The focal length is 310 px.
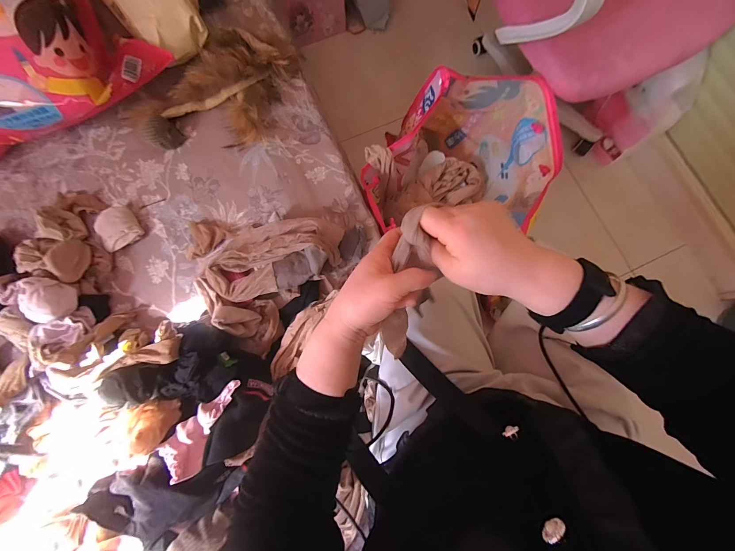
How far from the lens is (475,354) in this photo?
0.484 metres

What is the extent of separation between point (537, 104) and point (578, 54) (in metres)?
0.108

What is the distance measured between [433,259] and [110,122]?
2.390 feet

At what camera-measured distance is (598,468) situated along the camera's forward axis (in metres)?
0.194

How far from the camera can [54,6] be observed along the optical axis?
473 millimetres

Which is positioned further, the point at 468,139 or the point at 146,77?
the point at 468,139

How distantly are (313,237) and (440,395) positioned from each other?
31.7 cm

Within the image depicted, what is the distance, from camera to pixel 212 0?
2.221 feet

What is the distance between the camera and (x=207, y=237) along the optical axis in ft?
1.870

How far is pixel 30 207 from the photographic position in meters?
0.608

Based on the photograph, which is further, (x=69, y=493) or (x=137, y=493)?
(x=69, y=493)

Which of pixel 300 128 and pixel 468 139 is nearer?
pixel 300 128

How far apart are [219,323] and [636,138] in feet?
4.019

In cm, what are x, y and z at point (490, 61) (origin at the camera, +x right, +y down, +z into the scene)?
(43.9, -76.4, 112.1)

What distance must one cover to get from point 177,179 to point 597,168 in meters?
1.238

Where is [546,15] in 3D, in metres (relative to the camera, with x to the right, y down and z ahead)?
(0.350, -0.508, 0.615)

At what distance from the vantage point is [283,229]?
53.9cm

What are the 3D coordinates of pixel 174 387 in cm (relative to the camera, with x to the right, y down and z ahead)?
(-28.8, 16.7, 46.7)

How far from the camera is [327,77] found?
117.0cm

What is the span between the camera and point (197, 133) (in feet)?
2.071

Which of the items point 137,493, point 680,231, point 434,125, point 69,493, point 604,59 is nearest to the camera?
point 137,493

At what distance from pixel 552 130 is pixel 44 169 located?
3.405ft

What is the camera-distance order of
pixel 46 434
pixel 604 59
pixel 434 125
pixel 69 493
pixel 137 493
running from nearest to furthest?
pixel 137 493 < pixel 46 434 < pixel 69 493 < pixel 604 59 < pixel 434 125
